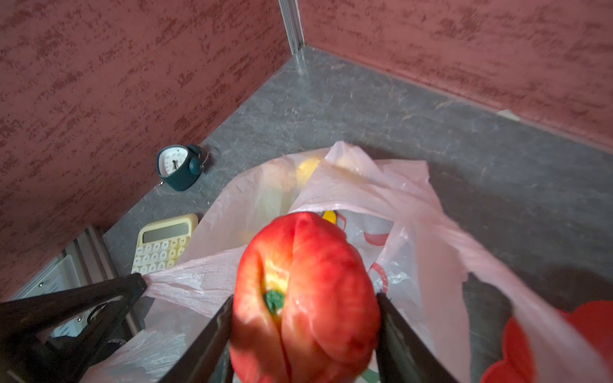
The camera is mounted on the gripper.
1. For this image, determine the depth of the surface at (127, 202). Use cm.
55.4 centimeters.
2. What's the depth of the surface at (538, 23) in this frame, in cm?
31.5 centimeters.
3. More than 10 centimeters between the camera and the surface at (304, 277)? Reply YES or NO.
NO.
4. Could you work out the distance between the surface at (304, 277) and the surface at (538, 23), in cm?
49.1 centimeters.
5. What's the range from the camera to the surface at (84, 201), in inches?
19.0 inches.
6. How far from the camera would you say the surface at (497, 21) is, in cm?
34.3 centimeters.
